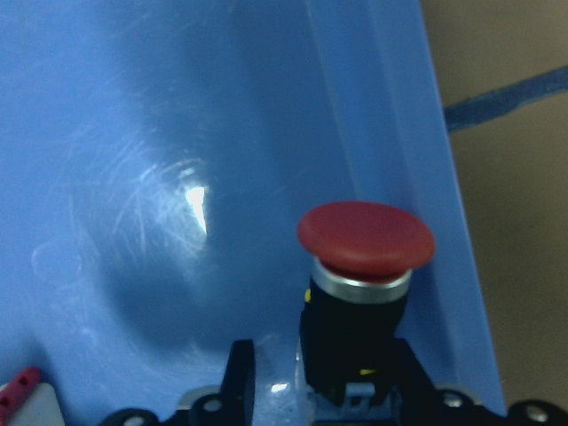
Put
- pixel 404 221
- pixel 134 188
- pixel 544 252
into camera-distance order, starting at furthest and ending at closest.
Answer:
pixel 544 252 > pixel 134 188 > pixel 404 221

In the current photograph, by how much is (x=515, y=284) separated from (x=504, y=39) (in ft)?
0.311

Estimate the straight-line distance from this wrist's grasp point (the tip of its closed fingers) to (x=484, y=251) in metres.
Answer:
0.078

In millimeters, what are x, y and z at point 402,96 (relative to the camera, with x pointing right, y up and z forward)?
(35, 35, 124)

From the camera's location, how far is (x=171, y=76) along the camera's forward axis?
0.445 ft

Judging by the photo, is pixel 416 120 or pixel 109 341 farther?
pixel 109 341

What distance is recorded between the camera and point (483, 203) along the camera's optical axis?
15.8 cm

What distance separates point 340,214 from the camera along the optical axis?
125 mm

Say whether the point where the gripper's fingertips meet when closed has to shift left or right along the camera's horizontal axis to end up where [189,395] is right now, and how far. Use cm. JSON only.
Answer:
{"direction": "left", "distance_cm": 4.0}

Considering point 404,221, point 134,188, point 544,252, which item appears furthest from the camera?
point 544,252

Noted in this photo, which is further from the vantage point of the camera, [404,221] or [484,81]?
[484,81]

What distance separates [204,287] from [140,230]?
1.19 inches

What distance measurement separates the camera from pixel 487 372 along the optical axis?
0.459ft

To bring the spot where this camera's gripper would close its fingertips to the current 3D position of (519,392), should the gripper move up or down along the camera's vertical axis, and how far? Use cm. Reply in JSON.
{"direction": "down", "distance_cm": 1.9}

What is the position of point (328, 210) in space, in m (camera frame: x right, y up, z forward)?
(0.013, 0.000, 0.128)

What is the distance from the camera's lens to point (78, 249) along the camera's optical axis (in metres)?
0.142

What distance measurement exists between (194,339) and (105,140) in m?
0.078

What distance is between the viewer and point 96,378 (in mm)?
151

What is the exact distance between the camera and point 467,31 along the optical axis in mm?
146

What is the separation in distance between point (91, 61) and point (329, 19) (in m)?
0.079

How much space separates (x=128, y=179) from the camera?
0.140 m

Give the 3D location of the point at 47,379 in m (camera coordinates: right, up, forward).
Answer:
(-0.088, -0.061, 0.149)

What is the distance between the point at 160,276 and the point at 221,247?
2.4 centimetres

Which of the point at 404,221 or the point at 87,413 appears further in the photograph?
the point at 87,413

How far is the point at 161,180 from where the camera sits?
0.141m

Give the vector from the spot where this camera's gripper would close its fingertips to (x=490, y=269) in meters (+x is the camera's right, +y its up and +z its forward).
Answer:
(0.069, 0.036, 0.003)

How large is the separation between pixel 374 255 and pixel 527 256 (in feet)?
0.302
